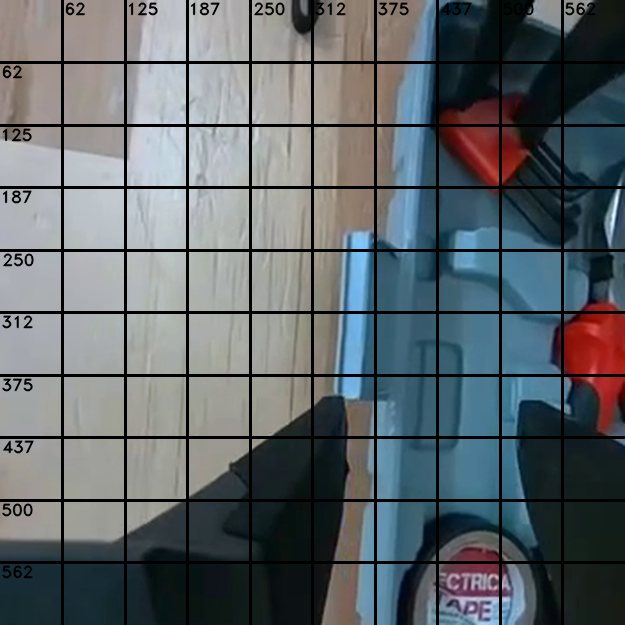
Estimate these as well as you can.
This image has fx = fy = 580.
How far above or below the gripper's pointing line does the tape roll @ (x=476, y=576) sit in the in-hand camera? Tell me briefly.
A correction of 0.067m down.
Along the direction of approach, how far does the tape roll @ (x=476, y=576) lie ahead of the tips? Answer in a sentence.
It's 0.031m.
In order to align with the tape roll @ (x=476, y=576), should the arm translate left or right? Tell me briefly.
right
